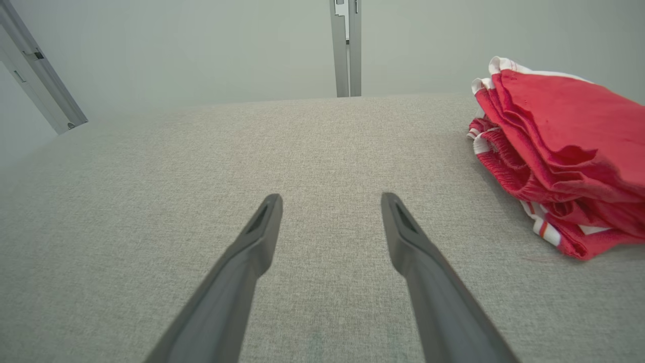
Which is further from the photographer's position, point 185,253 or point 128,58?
point 128,58

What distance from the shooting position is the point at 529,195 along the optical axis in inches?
7.07

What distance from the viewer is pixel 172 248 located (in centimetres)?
21.8

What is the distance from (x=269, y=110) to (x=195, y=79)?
49.8 centimetres

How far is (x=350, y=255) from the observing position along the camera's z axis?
0.640 feet

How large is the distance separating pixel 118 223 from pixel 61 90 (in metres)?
0.966

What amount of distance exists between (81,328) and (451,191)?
326mm

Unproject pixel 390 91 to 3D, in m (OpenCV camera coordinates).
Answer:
(0.203, -0.263, 0.733)

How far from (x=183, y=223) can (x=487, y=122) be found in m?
0.335

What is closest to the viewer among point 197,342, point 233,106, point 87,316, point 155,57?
point 197,342

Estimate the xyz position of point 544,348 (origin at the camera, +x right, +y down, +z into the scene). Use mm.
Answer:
(133, 100, 141)

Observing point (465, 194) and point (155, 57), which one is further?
point (155, 57)

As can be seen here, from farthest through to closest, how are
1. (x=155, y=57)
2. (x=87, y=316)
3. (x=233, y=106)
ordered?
(x=155, y=57), (x=233, y=106), (x=87, y=316)

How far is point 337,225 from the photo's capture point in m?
0.215

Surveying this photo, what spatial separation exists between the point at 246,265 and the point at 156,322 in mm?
162

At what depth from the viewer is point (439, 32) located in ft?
2.060

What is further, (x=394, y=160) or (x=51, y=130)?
(x=51, y=130)

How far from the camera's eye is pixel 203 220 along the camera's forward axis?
237 millimetres

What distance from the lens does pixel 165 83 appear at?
2.606ft

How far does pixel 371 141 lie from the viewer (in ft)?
0.999

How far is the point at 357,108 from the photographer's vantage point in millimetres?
395

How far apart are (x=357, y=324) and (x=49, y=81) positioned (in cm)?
119.3

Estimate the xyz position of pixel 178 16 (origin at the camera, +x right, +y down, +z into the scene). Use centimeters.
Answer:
(-39.5, -45.1, 67.0)
